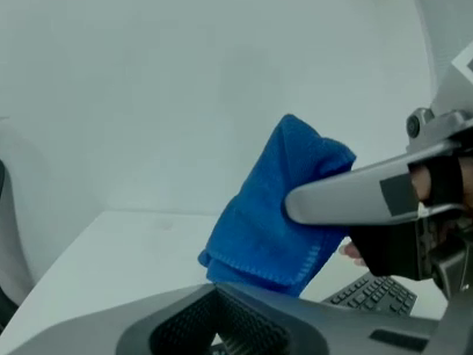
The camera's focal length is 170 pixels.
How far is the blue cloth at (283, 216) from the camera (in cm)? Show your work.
Actual size ≈ 7.3 cm
Edges: (242, 190), (335, 249)
Size in the image = √((335 - 242)² + (249 - 190)²) = 110 px
Depth = focal length × actual size / size in the image = 170 × 7.3 / 110 = 11.3 cm
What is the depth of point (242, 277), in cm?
11.7
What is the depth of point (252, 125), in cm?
52.5
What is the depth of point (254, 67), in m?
0.477
